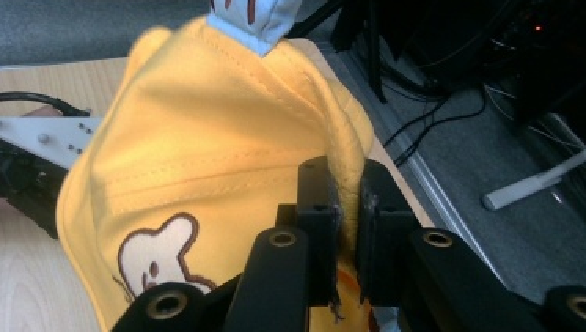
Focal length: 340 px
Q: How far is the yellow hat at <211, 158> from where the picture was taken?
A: 12.0 cm
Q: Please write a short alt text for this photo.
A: Black robot gripper pinching a yellow fabric hat
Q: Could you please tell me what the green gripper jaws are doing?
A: The gripper jaws are actually black, and they are pinching the edge of a fabric item.
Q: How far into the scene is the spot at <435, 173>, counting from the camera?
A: 136.6 cm
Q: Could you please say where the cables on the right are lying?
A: The dark cables on the right are lying on the grey floor, next to the table.
